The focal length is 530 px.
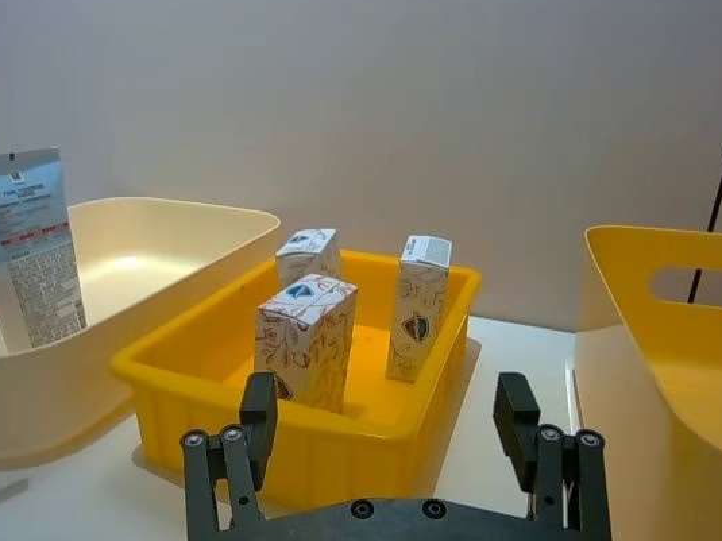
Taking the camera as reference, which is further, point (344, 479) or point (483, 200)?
point (483, 200)

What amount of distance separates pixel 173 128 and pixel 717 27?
0.509 m

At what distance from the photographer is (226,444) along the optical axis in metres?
0.145

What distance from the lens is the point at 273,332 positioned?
0.291m

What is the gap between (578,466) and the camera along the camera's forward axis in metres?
0.140

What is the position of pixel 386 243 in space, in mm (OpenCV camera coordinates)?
(26, -27, 545)

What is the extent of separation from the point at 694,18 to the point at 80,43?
0.599m

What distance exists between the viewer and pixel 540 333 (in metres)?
0.500

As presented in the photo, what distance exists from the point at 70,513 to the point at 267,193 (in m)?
0.367

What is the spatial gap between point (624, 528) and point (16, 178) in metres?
0.394

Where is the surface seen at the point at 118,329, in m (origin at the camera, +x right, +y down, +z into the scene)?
(-0.157, 0.038, 0.340)

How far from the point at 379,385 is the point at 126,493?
188 mm

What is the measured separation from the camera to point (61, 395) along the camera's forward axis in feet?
1.027

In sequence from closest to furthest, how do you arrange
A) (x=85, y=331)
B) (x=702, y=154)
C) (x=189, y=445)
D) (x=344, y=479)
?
(x=189, y=445) < (x=344, y=479) < (x=85, y=331) < (x=702, y=154)

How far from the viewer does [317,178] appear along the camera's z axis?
0.548 m

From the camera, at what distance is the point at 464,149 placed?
0.487 m

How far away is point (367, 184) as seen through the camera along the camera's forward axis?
20.88 inches

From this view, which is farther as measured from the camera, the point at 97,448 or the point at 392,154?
the point at 392,154

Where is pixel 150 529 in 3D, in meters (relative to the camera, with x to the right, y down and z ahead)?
(-0.112, 0.138, 0.276)

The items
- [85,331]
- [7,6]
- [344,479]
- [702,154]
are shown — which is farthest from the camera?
[7,6]

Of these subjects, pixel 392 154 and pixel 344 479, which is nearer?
pixel 344 479

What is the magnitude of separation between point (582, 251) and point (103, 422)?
413 millimetres

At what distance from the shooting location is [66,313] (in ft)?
1.250
